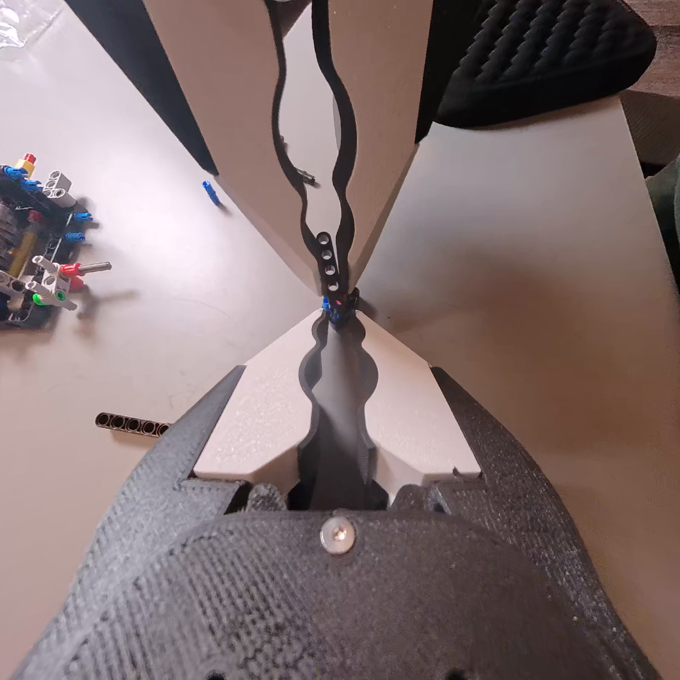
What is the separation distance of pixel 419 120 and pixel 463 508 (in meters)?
0.101

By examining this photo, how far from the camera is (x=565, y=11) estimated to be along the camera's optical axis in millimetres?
213

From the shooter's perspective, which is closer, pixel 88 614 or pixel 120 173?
pixel 88 614

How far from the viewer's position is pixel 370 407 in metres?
0.081

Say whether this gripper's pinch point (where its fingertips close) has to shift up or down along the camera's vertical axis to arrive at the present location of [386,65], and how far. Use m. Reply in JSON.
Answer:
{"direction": "up", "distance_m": 0.055}

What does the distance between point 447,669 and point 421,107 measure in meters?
0.117

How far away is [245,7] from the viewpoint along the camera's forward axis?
0.201ft

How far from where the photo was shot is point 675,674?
109 mm

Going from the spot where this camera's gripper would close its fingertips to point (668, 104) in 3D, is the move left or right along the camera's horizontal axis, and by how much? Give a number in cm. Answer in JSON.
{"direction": "right", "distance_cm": 34.0}

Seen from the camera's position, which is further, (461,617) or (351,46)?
(351,46)

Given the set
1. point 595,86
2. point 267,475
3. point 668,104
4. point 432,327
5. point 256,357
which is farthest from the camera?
point 668,104

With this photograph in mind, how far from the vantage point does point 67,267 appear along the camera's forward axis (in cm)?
15.9

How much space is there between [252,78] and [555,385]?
0.176 metres

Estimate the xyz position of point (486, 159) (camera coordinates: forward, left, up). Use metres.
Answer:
(0.196, -0.100, 0.124)

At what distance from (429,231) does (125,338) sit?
0.191 metres

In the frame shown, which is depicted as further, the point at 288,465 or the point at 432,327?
the point at 432,327

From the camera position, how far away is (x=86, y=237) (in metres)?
0.186

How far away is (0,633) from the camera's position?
0.120 metres

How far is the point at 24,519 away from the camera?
134 mm

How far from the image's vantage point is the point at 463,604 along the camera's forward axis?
0.043 metres

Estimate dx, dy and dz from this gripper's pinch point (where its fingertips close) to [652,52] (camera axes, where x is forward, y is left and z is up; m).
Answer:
(0.050, -0.221, 0.189)

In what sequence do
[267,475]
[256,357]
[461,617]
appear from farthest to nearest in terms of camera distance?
[256,357] > [267,475] > [461,617]

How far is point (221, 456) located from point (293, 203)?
7.7 centimetres

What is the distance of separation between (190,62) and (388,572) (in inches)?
4.38

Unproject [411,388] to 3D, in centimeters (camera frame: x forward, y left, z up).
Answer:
(8.7, -2.2, -1.5)

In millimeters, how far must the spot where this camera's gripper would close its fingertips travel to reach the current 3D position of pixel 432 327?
52

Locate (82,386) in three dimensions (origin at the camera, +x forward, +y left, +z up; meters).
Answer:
(0.154, 0.139, -0.025)
